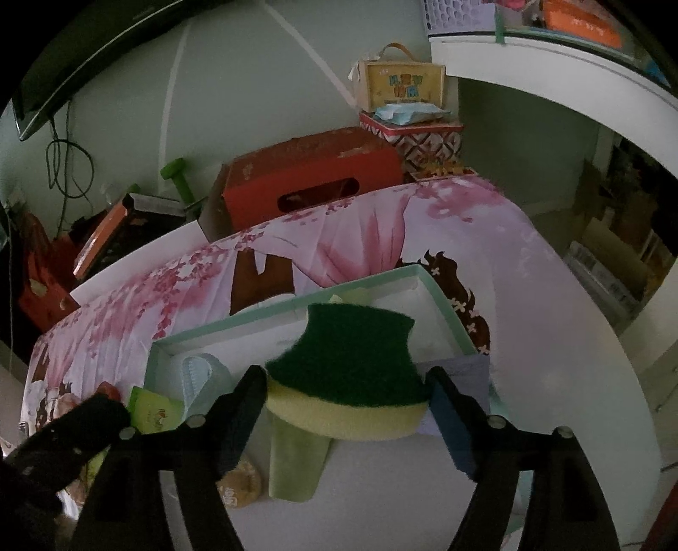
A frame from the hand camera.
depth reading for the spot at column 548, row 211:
99 centimeters
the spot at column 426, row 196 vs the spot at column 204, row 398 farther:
the spot at column 426, row 196
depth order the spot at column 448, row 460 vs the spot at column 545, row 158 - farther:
the spot at column 545, row 158
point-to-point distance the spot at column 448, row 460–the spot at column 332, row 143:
57 centimeters
